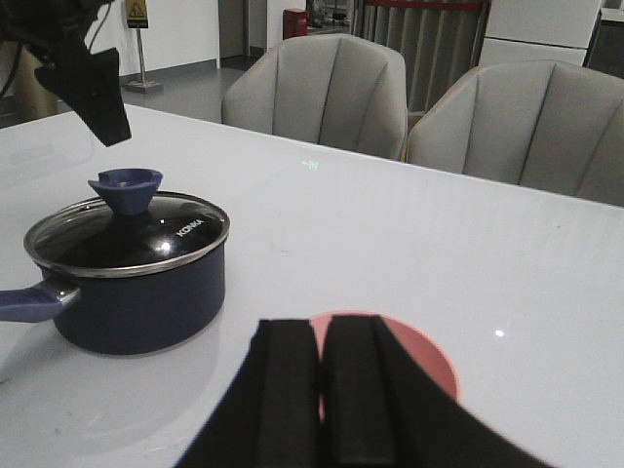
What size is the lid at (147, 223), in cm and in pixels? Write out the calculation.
Actual size ≈ 17.1 cm
Edges: (37, 223), (228, 223)
Apparent size = 228 - 37 = 191 px
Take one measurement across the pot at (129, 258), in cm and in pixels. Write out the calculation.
Actual size ≈ 17.9 cm
Edges: (30, 229), (223, 295)
Apparent size = √((223 - 30)² + (295 - 229)²) = 204 px
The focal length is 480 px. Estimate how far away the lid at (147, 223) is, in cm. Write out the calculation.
Distance = focal length × actual size / apparent size = 480 × 17.1 / 191 = 43.0 cm
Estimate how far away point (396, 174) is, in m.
0.84
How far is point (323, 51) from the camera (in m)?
1.24
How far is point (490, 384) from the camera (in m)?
0.42
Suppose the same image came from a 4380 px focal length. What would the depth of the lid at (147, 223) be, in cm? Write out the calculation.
Distance = focal length × actual size / apparent size = 4380 × 17.1 / 191 = 392.1 cm
